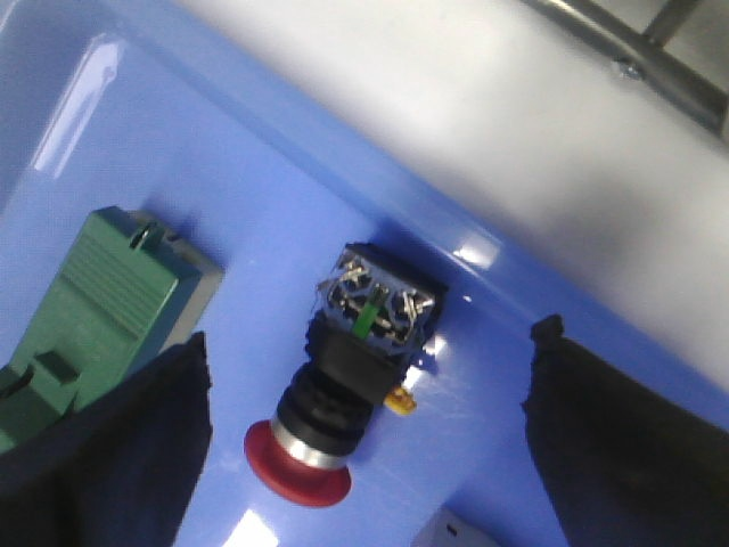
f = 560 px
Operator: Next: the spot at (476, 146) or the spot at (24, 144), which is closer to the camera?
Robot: The spot at (476, 146).
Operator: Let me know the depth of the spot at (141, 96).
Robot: ~0.214 meters.
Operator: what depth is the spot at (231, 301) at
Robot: ~0.212 meters.
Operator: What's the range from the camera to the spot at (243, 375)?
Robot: ~0.212 meters.
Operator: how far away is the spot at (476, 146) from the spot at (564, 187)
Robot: ~0.030 meters.
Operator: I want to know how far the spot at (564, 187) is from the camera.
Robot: ~0.176 meters.
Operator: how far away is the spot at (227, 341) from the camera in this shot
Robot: ~0.213 meters.
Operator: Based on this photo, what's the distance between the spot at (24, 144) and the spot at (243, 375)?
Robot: ~0.126 meters.
